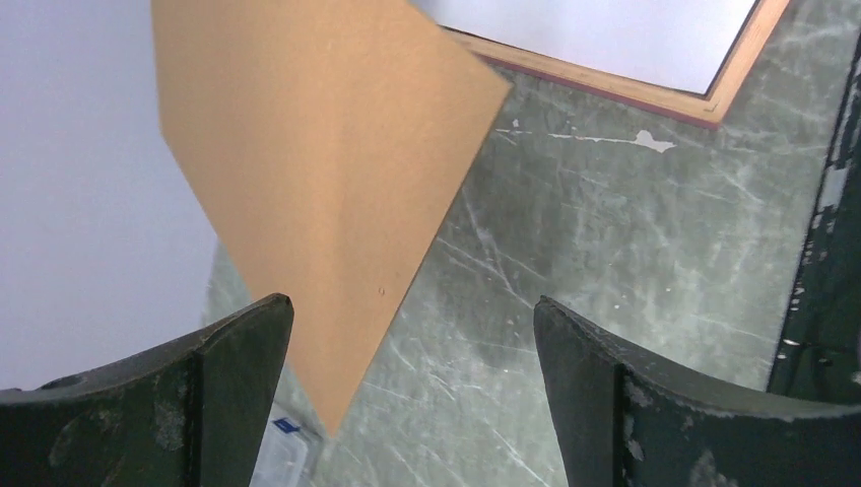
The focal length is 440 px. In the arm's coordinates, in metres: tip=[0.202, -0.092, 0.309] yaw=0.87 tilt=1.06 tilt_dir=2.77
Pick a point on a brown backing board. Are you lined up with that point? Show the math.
Brown backing board: at (330, 103)
Where the gripper would land if lowered vertically: (584, 291)
Offset right in the picture ~ -0.069 m
Offset up in the picture ~ 0.095 m
Picture right, in the arm's axes = (cos(yaw), sin(yaw)) = (cos(0.87), sin(0.87)) = (0.645, 0.764)
Picture up, in the arm's axes = (-sin(yaw), cos(yaw)) = (-0.764, 0.645)
Move = offset right * picture right + offset up * picture up = -0.069 * (0.645, 0.764) + 0.095 * (-0.764, 0.645) = (-0.117, 0.009) m
New position = tip + move = (0.202, -0.092) + (-0.117, 0.009) = (0.085, -0.083) m
Length of the move = sqrt((-0.117)**2 + 0.009**2) = 0.117 m
Lined up (within 0.02 m)? 0.117 >= 0.02, so no
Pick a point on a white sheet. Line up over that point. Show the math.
White sheet: at (659, 43)
Where the gripper would land if lowered vertically: (584, 291)
Offset right in the picture ~ 0.071 m
Offset up in the picture ~ 0.220 m
Picture right, in the arm's axes = (cos(yaw), sin(yaw)) = (cos(0.87), sin(0.87)) = (0.645, 0.764)
Picture up, in the arm's axes = (-sin(yaw), cos(yaw)) = (-0.764, 0.645)
Move = offset right * picture right + offset up * picture up = 0.071 * (0.645, 0.764) + 0.220 * (-0.764, 0.645) = (-0.122, 0.196) m
New position = tip + move = (0.202, -0.092) + (-0.122, 0.196) = (0.080, 0.104) m
Length of the move = sqrt((-0.122)**2 + 0.196**2) = 0.231 m
Lined up already (within 0.02 m)? 0.231 >= 0.02, so no
